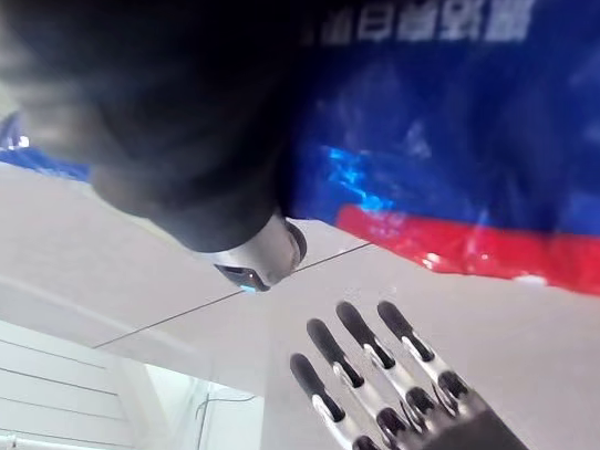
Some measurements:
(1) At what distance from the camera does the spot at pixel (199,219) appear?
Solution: Approximately 8.5 cm.
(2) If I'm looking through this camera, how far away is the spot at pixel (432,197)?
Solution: Approximately 6.9 cm.
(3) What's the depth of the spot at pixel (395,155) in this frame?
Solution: Approximately 7.0 cm.
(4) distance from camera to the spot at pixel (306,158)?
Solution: Approximately 8.2 cm.
